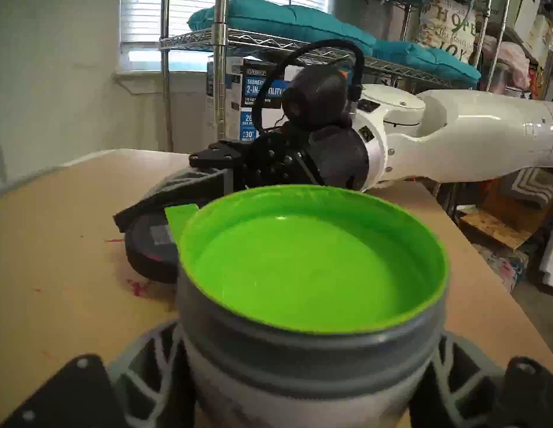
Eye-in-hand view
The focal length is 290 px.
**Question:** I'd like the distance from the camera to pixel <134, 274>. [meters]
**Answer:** around 0.170m

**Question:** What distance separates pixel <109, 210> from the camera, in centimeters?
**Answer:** around 24.6cm

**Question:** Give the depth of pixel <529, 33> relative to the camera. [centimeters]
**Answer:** around 128.0cm

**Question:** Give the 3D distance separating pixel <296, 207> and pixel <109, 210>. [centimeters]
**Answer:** around 20.8cm

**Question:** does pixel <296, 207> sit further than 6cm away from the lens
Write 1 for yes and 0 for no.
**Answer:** 1

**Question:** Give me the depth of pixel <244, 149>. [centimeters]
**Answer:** around 22.5cm

